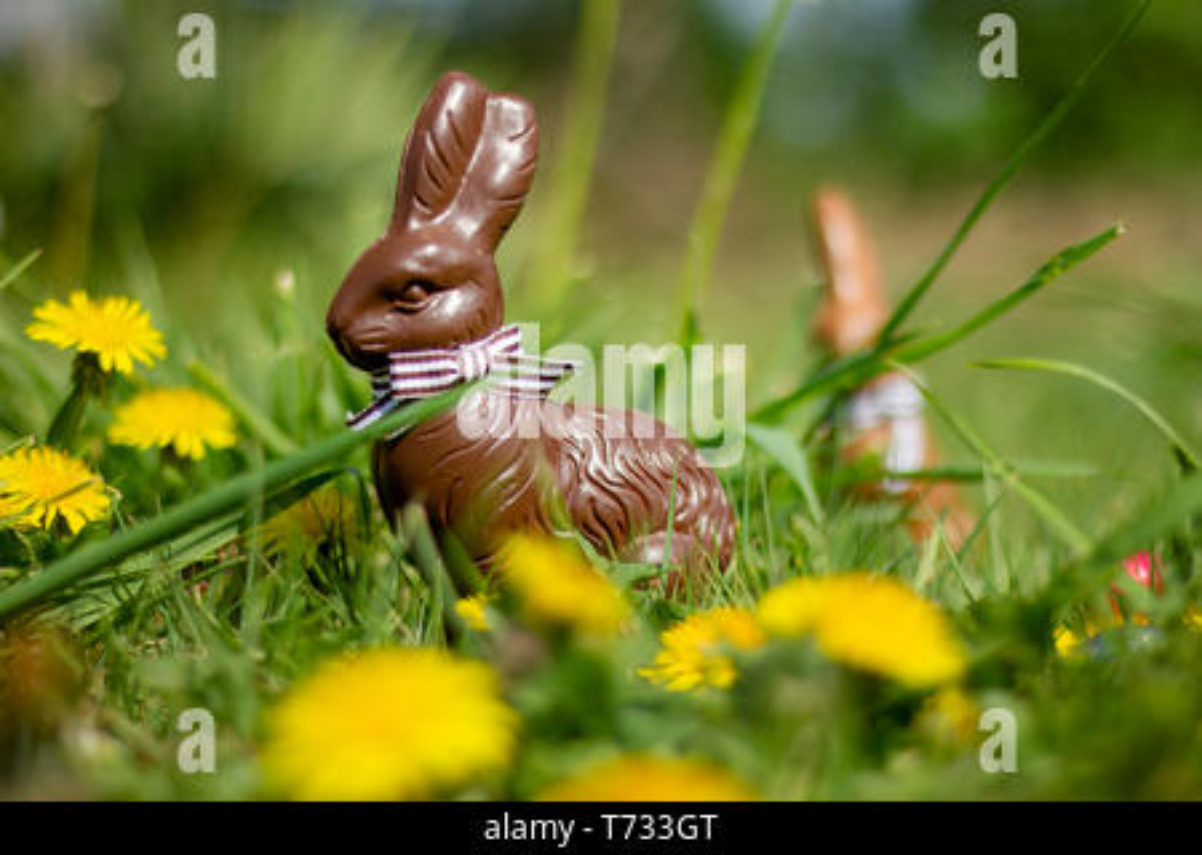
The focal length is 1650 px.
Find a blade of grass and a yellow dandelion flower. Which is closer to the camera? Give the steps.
Blade of grass: at (936, 340), depth ≈ 46.3 cm
Yellow dandelion flower: at (388, 728), depth ≈ 29.1 cm
Comparison: 29.1 < 46.3
Answer: yellow dandelion flower
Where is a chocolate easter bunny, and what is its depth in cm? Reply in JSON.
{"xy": [466, 335], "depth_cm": 40.5}
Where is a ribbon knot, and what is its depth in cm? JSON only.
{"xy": [460, 370], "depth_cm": 40.0}
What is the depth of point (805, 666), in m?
0.32
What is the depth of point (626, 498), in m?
0.41
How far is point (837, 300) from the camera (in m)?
0.61
